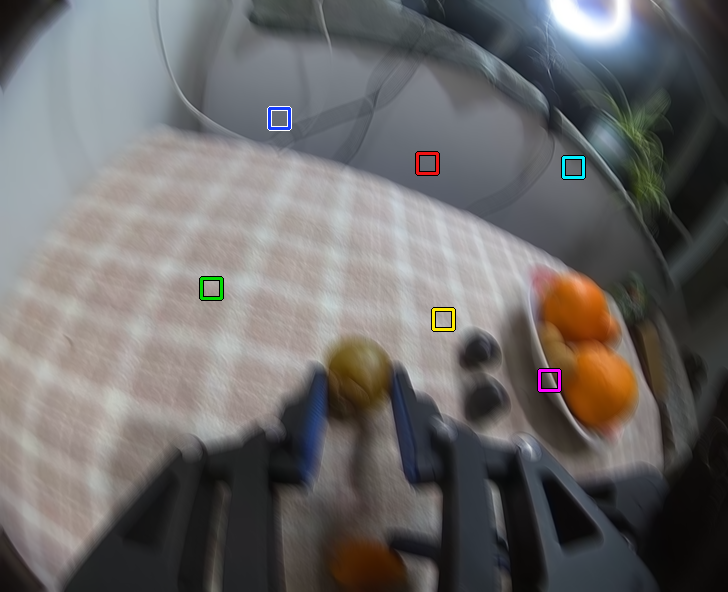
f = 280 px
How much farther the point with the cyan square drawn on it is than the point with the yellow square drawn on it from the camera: 17.6 cm.
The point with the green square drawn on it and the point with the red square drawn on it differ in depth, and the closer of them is the point with the green square drawn on it.
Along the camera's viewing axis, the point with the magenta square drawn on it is 14.4 cm out.
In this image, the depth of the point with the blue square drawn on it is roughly 32.2 cm.
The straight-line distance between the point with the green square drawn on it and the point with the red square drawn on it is 38.2 cm.
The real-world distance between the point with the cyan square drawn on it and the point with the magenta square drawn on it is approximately 46.2 cm.
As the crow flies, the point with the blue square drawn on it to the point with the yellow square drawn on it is 34.9 cm.
